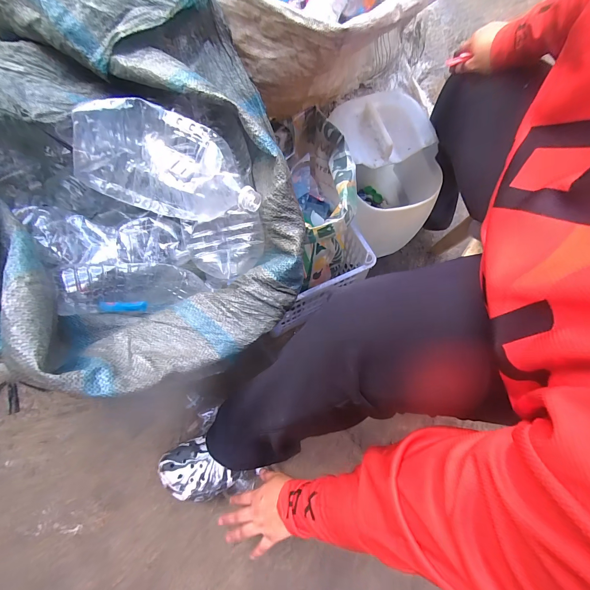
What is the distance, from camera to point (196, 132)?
0.42 m

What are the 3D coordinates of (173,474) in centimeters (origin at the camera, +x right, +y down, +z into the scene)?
(-21.1, 31.2, 51.5)

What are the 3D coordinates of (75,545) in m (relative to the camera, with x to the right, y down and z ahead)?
(-0.397, 0.453, 0.535)

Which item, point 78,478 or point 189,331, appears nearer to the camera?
point 189,331

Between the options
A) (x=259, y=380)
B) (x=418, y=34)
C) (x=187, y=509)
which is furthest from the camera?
(x=418, y=34)

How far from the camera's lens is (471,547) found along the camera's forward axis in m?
0.17

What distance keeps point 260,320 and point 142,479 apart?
445mm

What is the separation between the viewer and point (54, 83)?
0.49 metres

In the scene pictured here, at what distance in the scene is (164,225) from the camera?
0.52 meters

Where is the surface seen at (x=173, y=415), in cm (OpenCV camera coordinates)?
(-25.4, 25.2, 61.7)

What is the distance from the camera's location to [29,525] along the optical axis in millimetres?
542

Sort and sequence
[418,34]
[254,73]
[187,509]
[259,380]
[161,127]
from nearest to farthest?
1. [259,380]
2. [161,127]
3. [254,73]
4. [187,509]
5. [418,34]

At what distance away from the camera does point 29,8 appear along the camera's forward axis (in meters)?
0.41

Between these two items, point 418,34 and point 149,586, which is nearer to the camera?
point 149,586

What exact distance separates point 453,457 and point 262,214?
1.151 ft

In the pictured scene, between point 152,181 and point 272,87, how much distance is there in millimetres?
267

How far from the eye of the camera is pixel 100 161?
430 millimetres

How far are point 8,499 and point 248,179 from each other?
2.426 ft

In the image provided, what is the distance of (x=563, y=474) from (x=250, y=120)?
42.4 cm

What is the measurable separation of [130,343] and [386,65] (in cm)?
85.4

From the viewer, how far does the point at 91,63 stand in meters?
0.43

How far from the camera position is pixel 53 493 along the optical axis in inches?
22.07

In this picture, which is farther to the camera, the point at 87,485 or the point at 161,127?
the point at 87,485
